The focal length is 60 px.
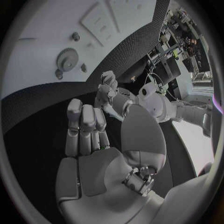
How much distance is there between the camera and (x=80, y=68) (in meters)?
0.19

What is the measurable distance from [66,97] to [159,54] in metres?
1.30

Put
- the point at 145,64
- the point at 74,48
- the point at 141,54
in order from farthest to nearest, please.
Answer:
the point at 145,64
the point at 141,54
the point at 74,48

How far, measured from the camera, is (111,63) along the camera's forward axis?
303 mm

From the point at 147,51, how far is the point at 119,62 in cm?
28.4

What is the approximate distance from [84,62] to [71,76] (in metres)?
0.06

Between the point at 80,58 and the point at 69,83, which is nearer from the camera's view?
the point at 80,58

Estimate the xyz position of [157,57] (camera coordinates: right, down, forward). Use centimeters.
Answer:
(78.0, -72.5, 71.0)

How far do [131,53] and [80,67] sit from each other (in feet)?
1.01

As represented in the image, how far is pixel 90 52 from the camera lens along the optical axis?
16.0 cm

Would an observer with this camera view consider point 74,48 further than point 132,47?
No

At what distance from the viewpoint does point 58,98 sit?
0.24 metres

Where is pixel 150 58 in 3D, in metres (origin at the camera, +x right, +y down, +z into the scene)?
(0.667, -0.703, 0.775)

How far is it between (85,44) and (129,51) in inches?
10.46

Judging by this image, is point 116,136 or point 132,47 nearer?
point 132,47

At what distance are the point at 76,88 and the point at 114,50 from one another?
235 millimetres

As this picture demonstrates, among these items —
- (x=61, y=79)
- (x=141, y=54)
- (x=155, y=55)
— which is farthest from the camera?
(x=155, y=55)

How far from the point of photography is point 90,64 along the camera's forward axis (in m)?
0.21

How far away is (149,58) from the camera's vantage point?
0.80 meters

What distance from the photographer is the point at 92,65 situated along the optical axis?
8.93 inches

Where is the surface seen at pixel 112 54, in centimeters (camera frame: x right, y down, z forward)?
(1.1, -20.8, 24.1)

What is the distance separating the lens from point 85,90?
0.39 m

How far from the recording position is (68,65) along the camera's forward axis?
4.86 inches
